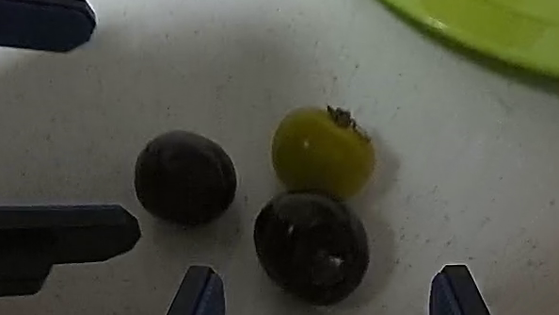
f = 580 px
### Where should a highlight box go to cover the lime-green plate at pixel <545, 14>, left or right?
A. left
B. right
B

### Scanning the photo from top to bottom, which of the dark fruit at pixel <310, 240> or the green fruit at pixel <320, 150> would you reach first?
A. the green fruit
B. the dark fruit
A

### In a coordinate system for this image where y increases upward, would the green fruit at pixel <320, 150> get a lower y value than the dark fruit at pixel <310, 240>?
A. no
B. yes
A

